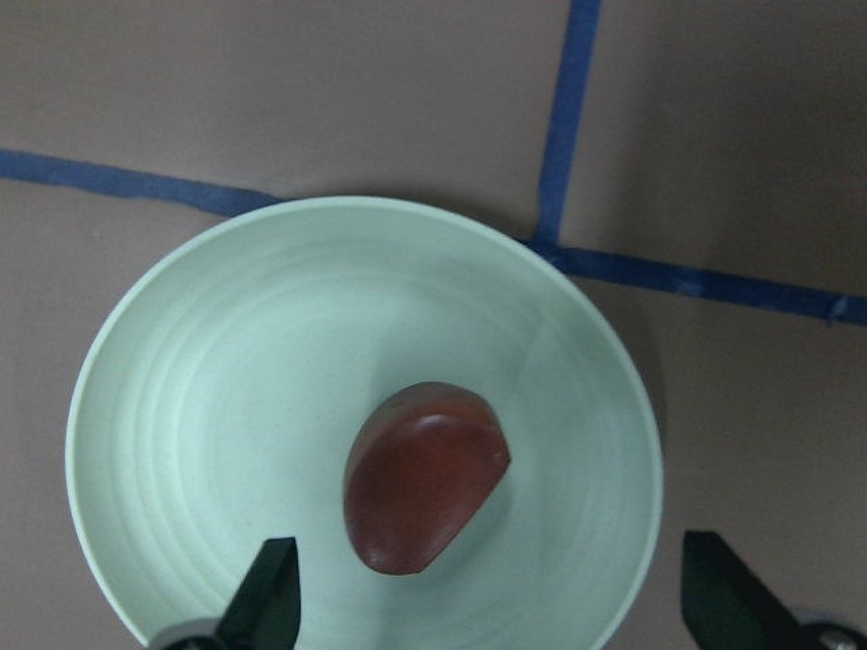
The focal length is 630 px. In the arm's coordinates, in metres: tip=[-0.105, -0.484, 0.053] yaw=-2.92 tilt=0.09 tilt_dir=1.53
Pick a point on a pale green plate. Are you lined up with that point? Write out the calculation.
Pale green plate: at (233, 378)
Going straight down, the gripper lands at: (481, 502)
Gap right in the image: about -0.084 m
Gap up in the image: about 0.029 m
Image right, in the arm's axes = (cos(yaw), sin(yaw)) = (cos(-2.92), sin(-2.92)) = (-0.976, -0.220)
Image up, in the arm's axes = (-sin(yaw), cos(yaw)) = (0.220, -0.976)
Move = gap right * image right + gap up * image up = -0.084 * (-0.976, -0.220) + 0.029 * (0.220, -0.976) = (0.088, -0.010) m
Goal = tip + move = (-0.105, -0.484) + (0.088, -0.010) = (-0.017, -0.494) m
Distance to move = sqrt(0.088^2 + (-0.010)^2) = 0.089 m
Lined up (within 0.02 m)? 0.089 >= 0.02, so no
